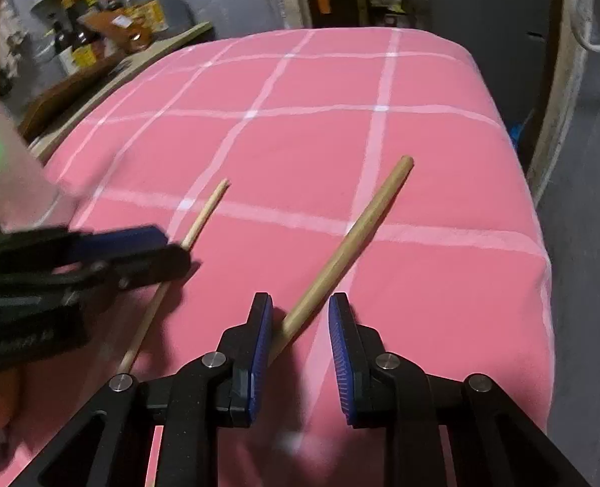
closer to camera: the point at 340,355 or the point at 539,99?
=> the point at 340,355
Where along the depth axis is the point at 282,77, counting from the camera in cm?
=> 25.9 cm
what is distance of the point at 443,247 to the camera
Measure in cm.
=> 13.4 cm
